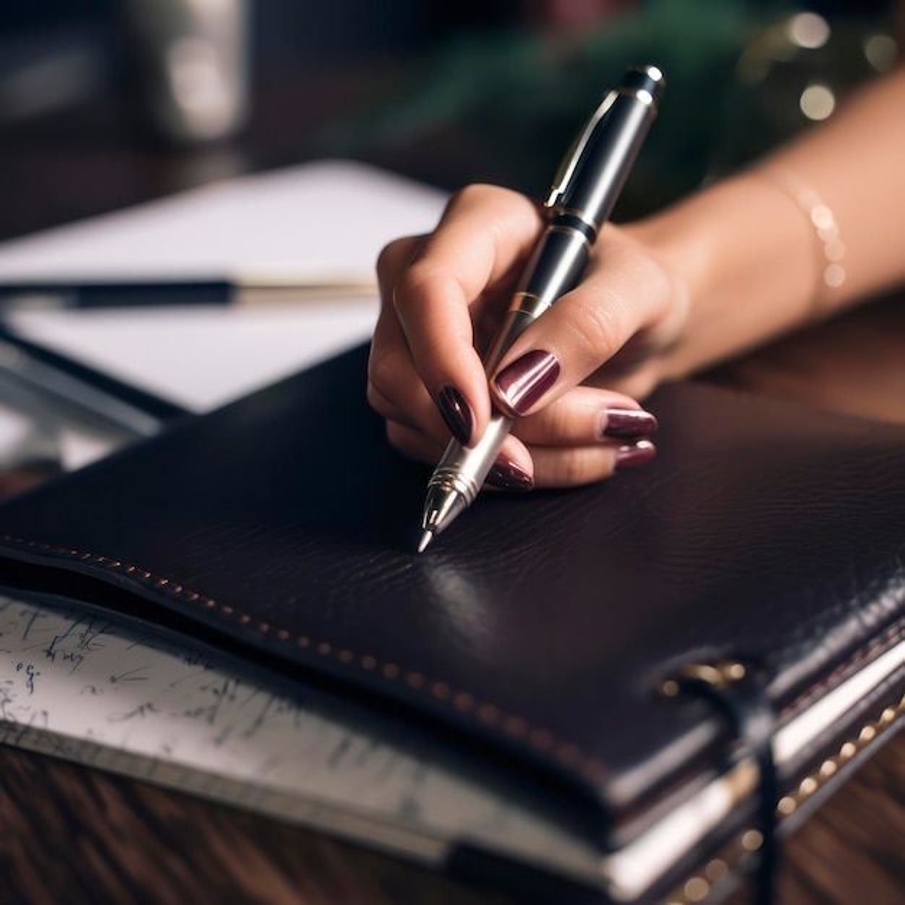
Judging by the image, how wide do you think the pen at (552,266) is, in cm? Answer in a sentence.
I'd estimate 1.3 cm.
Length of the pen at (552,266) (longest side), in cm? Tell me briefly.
About 13.2 cm.
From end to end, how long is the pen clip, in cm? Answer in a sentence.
It's 3.4 cm long.
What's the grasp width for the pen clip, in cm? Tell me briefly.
About 0.4 cm.
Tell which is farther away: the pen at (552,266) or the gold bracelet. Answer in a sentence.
The gold bracelet sits farther back.
